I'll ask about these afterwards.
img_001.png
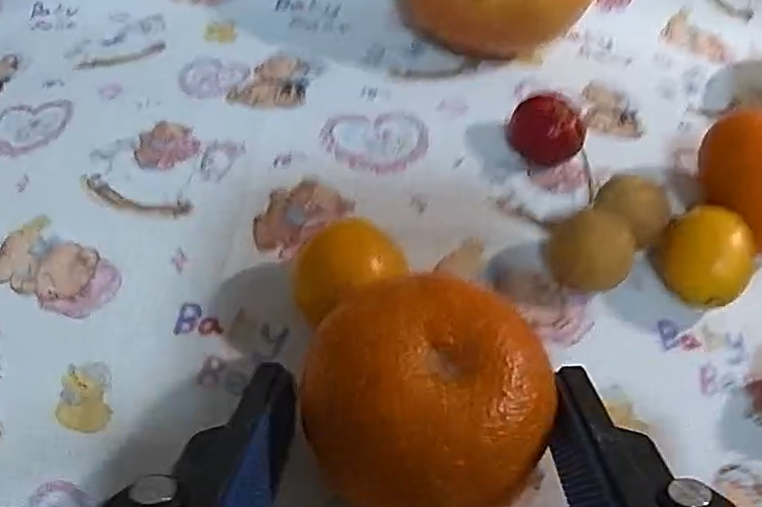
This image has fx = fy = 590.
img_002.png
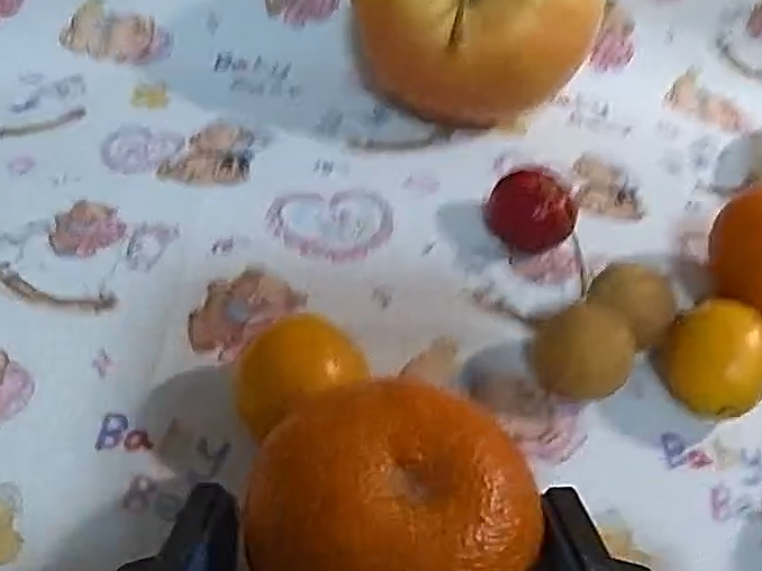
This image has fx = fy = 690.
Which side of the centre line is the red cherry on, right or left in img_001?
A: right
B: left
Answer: A
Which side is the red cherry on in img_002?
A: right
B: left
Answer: A
